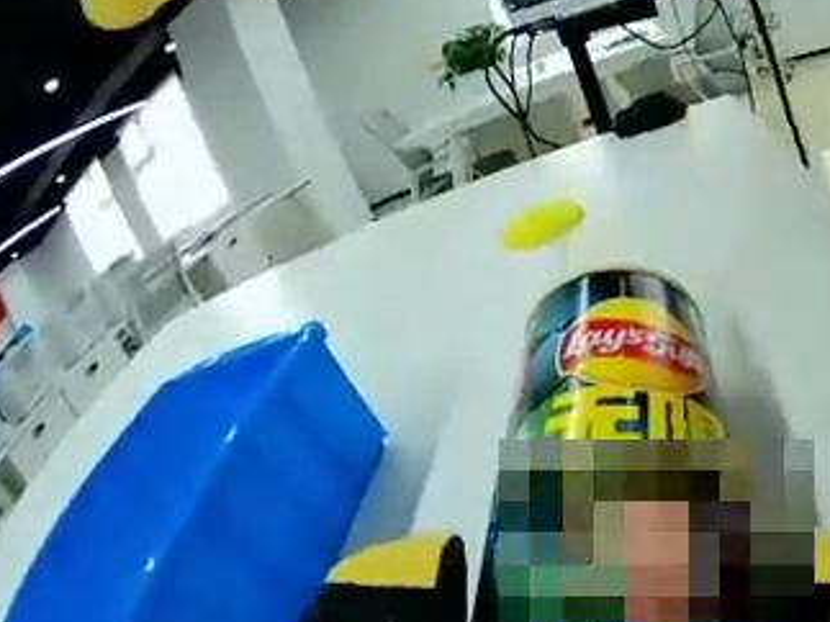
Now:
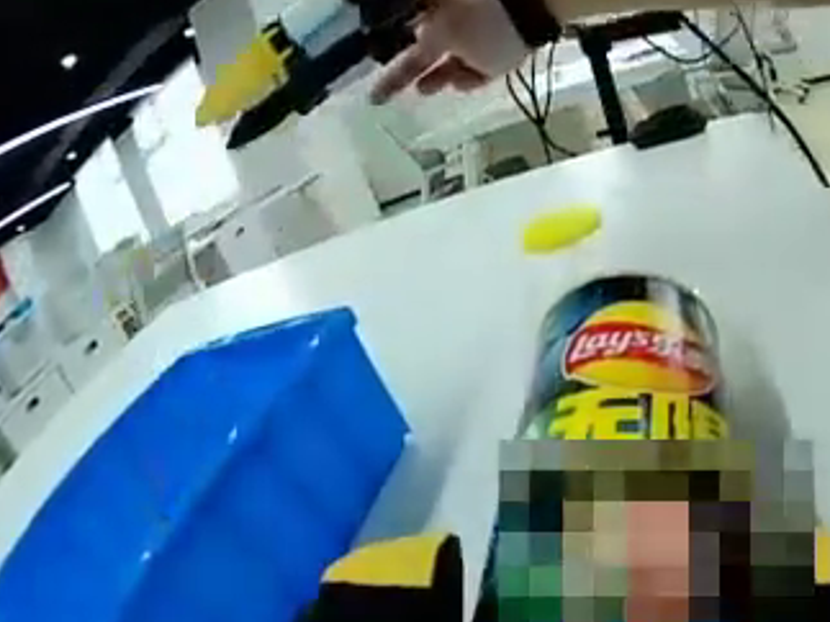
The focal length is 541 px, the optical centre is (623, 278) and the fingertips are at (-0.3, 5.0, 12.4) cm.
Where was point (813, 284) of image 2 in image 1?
[801, 271]
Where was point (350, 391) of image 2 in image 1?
[327, 403]
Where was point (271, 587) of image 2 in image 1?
[264, 595]
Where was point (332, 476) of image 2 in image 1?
[316, 485]
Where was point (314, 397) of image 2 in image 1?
[293, 410]
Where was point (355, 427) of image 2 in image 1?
[335, 437]
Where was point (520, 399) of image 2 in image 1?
[509, 400]
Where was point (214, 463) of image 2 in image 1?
[205, 479]
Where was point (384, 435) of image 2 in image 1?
[363, 444]
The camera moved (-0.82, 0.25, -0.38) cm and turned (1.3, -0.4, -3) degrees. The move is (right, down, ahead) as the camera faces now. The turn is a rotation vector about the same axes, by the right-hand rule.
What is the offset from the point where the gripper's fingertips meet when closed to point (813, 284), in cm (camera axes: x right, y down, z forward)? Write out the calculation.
Match in image 1: (801, 271)
Lens distortion: small
Without the rotation = (801, 271) rotated by (-1.3, 0.4, 3) degrees = (805, 293)
Disparity in y = 293 - 284 = 9 px, too small to triangulate
Depth by eye ~ 26.9 cm
Right of the camera ~ 9.8 cm
Down from the camera ~ 0.3 cm
From the fingertips = (right, down, depth) - fingertips = (9.8, 0.3, 26.9) - (-0.3, 5.0, 12.4) = (10.1, -4.7, 14.5) cm
Would the fingertips close on that exact spot? no
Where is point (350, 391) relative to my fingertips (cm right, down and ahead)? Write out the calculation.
Match in image 1: (327, 403)
Lens distortion: too large to triangulate
Depth by eye ~ 21.9 cm
Right of the camera ~ -12.4 cm
Down from the camera ~ 5.1 cm
From the fingertips = (right, down, depth) - fingertips = (-12.4, 5.1, 21.9) - (-0.3, 5.0, 12.4) = (-12.1, 0.1, 9.5) cm
Would the fingertips close on that exact spot? no
